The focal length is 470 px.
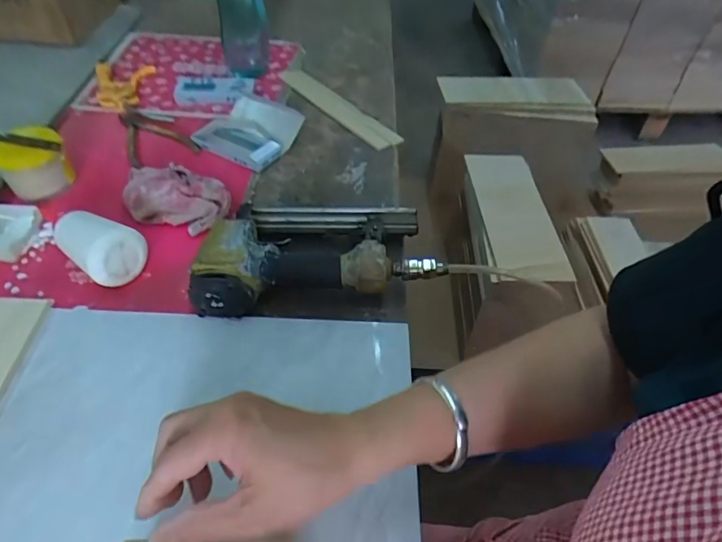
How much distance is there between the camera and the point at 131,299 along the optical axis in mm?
515

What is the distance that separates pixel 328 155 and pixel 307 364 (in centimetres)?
34.4

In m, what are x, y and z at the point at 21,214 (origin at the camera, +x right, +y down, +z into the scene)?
(-0.413, -0.069, 0.572)

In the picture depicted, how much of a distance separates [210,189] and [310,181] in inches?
5.15

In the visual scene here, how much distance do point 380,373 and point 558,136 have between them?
674 millimetres

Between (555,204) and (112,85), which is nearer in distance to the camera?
(112,85)

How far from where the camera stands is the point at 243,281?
1.482 feet

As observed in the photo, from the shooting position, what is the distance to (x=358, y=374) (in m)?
0.443

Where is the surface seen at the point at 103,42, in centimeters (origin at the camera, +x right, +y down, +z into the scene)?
(-46.9, -41.6, 85.7)

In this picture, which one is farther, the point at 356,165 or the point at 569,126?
the point at 569,126

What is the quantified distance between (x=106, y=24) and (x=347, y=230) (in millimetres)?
679

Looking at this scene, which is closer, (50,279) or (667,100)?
(50,279)

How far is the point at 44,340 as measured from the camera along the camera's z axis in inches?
17.33

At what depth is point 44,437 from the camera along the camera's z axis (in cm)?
38.6

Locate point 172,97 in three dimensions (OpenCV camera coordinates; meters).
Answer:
(-0.316, -0.292, 0.789)

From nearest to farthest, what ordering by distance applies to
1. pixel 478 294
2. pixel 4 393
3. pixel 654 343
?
pixel 654 343 < pixel 4 393 < pixel 478 294

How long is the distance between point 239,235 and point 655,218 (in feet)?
3.007

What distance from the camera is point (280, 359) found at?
1.470ft

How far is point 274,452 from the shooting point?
0.847 feet

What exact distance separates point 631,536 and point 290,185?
548 millimetres

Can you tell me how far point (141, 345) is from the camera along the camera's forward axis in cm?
44.0

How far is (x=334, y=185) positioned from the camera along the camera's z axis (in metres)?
0.646

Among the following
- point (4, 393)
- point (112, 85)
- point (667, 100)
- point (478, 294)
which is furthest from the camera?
point (667, 100)
